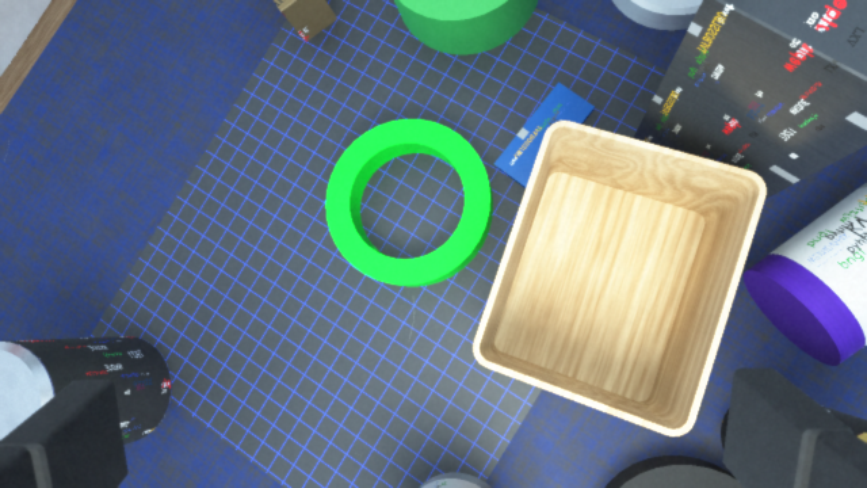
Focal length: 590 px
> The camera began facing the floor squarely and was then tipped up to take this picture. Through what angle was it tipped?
Roughly 13 deg.
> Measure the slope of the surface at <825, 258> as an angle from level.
Roughly 35 deg.
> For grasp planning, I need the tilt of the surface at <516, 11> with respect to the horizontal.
Roughly 90 deg.
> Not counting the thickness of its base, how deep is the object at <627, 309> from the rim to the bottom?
Roughly 9 cm.
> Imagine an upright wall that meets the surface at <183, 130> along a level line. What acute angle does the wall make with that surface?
Roughly 90 deg.
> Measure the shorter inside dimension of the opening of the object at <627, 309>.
Roughly 10 cm.
